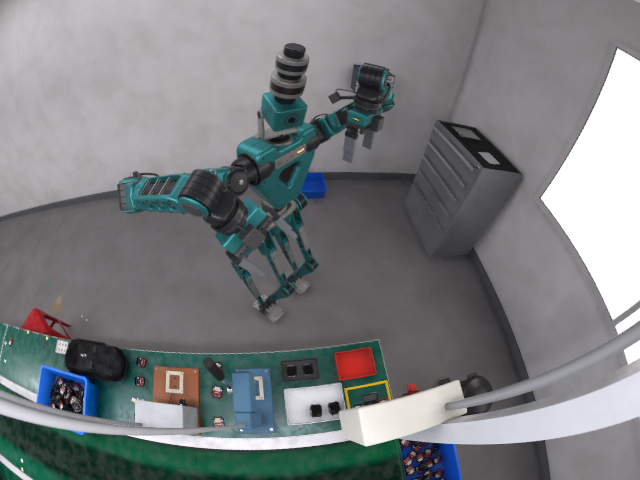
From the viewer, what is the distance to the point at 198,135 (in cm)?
201.0

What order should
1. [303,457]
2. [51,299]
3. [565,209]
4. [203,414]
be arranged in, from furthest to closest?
[51,299]
[565,209]
[203,414]
[303,457]

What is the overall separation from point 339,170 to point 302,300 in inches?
57.04

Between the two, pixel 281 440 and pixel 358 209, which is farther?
pixel 358 209

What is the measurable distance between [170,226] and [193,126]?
0.933 metres

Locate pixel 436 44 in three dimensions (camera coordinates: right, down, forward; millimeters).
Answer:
(996, -1672, 1577)

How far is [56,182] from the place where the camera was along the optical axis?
1855 millimetres

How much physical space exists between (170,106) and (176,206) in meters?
2.022

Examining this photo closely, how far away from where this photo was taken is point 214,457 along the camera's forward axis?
55.6 centimetres

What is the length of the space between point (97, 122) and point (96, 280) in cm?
147.4

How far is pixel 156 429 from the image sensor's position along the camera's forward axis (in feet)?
0.493

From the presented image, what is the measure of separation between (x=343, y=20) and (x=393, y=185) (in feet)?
5.826

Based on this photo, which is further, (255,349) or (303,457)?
(255,349)

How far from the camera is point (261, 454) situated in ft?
1.931

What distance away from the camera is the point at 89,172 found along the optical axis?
6.366 ft

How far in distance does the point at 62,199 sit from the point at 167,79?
2.263 m

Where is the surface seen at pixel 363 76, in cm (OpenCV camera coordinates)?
(9.6, -36.0, 47.9)

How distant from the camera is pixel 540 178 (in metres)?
1.274

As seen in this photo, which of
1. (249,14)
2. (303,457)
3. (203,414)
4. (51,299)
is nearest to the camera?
(303,457)

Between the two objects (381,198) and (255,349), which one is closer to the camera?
(255,349)

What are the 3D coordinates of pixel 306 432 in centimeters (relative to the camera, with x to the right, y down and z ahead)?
(-4.3, 60.9, 65.0)

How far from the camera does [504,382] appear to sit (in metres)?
1.382

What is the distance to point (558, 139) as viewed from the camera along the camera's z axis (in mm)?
1053
